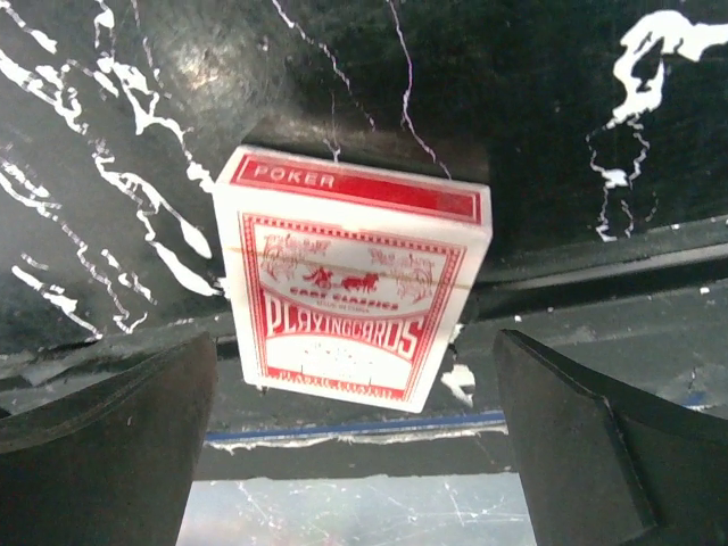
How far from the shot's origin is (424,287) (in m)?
0.129

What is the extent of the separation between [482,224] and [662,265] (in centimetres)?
6.2

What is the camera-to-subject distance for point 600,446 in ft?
0.278

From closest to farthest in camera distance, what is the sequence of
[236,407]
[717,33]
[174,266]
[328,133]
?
[717,33] < [328,133] < [174,266] < [236,407]

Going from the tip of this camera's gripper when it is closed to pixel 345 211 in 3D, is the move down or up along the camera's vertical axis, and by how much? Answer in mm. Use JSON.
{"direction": "up", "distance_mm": 35}

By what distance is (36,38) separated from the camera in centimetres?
11.2

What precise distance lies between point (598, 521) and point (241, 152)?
10.9cm

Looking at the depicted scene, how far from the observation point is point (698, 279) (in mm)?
141

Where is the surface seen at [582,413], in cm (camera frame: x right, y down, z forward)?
(4.1, 2.6, 9.1)

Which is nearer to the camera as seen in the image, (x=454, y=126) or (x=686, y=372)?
(x=454, y=126)

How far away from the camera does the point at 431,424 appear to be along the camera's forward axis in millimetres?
221

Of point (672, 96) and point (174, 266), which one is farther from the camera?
point (174, 266)

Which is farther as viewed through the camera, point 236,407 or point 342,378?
point 236,407

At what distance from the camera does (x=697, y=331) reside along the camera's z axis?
0.157 meters

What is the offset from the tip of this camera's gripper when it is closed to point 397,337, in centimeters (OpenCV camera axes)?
(1.2, -0.2, -0.3)

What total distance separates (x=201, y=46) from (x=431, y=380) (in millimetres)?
116

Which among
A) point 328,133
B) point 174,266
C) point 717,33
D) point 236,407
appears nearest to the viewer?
point 717,33

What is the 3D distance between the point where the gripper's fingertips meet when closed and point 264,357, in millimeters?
36

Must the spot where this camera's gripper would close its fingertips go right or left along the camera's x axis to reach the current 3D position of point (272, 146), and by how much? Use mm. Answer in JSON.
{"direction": "left", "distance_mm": 21}

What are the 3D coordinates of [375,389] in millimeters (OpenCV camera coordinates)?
(4, 40, 169)

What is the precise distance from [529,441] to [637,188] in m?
0.067

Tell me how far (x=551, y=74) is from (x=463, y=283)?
2.03 inches

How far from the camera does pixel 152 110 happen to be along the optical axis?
0.122 m

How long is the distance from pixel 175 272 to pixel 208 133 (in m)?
0.061

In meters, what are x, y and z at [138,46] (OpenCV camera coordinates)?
(-0.051, -0.051, 0.110)

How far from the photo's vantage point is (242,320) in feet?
0.496

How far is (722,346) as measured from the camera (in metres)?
0.159
